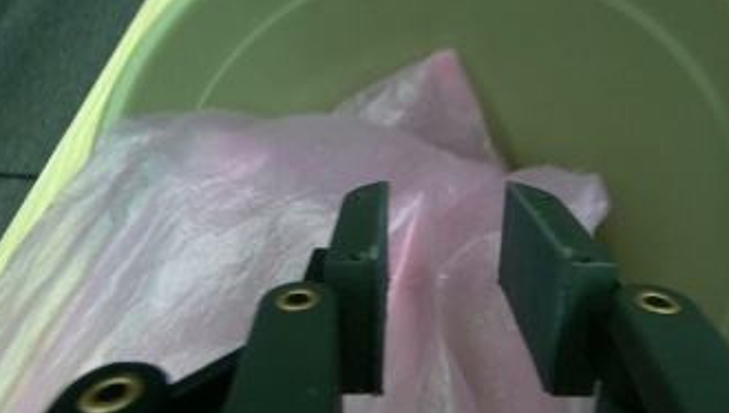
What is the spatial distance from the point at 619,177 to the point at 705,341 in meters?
0.17

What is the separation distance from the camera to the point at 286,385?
0.06 m

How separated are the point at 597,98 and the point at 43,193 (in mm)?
412

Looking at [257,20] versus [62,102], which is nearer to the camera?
[257,20]

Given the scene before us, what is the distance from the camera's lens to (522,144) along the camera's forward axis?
0.819 feet

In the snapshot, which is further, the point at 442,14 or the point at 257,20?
the point at 442,14

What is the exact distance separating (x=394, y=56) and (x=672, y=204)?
0.469 feet

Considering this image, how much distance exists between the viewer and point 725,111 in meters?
0.15

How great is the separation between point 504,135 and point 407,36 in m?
0.07

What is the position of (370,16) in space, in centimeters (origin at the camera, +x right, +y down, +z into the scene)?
(0.3, -8.9, 22.1)

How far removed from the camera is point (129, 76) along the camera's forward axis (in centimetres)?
16.8

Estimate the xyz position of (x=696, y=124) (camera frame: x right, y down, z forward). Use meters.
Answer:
(0.121, -0.030, 0.164)

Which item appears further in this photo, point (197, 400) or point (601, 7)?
point (601, 7)

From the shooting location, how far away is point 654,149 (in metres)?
0.19

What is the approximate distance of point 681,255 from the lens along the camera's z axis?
173mm

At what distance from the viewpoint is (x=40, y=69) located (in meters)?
1.42

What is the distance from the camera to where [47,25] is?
1.48 metres

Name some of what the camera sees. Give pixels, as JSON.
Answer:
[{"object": "bag", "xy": [213, 213]}]
